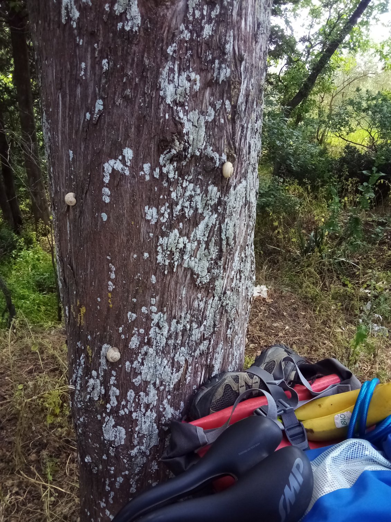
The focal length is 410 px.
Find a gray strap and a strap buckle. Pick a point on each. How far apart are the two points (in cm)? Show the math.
Gray strap: at (245, 394), depth ≈ 54.9 cm
Strap buckle: at (289, 424), depth ≈ 53.9 cm
Offset in the image plane ≈ 6.6 cm
Depth offset = 54.9 - 53.9 = 1.0 cm
Straight-line distance = sqrt(offset in the image plane^2 + depth offset^2) = sqrt(6.6^2 + 1.0^2) = 6.7 cm
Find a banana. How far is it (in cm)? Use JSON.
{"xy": [329, 405], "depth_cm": 55.2}
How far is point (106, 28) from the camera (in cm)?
45.4
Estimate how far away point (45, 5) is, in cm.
46.7
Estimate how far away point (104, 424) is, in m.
0.552
